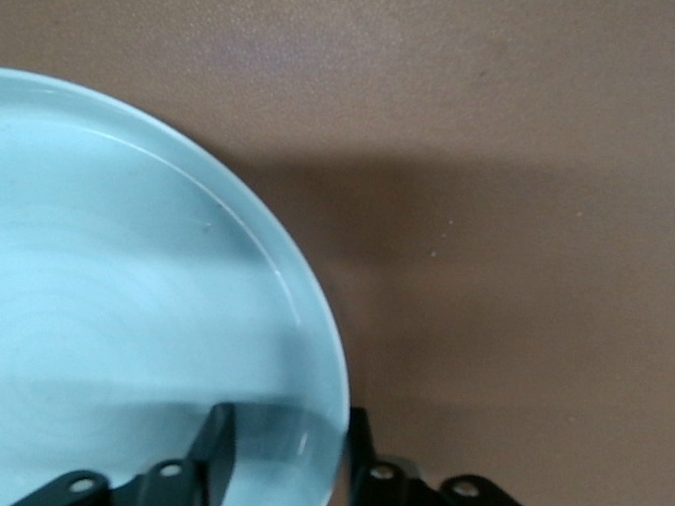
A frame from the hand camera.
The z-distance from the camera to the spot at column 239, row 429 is 0.148m.
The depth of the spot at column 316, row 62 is 0.128m.
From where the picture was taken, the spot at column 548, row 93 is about 0.131m away.
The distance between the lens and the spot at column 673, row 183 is 0.139m.
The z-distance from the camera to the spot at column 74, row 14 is 0.123m.
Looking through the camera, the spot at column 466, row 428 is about 0.160m away.
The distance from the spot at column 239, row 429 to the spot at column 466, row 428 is 0.075m.
